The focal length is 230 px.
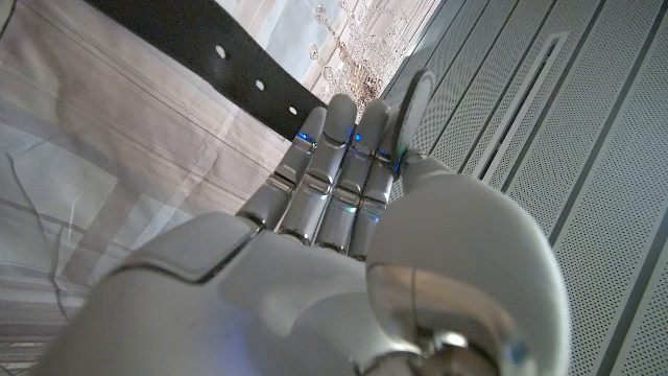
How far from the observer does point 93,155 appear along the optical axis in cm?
29.0

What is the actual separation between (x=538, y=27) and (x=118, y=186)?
6.040ft

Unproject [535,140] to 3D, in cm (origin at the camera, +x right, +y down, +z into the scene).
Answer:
(83.2, -21.6, 97.7)

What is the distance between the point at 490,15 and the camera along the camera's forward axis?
1.52m

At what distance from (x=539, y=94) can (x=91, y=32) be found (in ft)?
4.79

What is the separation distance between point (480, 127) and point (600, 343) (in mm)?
865

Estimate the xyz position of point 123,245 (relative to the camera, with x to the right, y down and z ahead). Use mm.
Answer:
(-315, 68, 341)

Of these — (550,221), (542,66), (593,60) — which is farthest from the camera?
(542,66)

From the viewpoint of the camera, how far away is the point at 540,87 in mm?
1075

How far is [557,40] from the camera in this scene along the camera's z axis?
1.13 meters

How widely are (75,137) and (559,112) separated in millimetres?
1446

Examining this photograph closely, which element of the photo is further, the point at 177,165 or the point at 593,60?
the point at 593,60

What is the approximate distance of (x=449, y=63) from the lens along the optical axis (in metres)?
1.54

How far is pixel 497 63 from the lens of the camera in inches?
50.96

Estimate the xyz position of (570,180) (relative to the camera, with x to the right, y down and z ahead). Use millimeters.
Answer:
(841, -53, 842)

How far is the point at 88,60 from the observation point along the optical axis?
0.833ft

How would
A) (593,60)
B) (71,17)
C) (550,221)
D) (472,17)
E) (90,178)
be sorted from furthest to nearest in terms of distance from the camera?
1. (472,17)
2. (593,60)
3. (550,221)
4. (90,178)
5. (71,17)

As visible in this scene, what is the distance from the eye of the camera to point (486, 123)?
1154 mm

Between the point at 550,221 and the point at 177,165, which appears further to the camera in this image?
the point at 550,221

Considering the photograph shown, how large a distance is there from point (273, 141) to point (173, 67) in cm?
15.4

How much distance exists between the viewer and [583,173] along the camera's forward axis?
2.710 feet

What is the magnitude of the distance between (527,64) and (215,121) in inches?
59.34
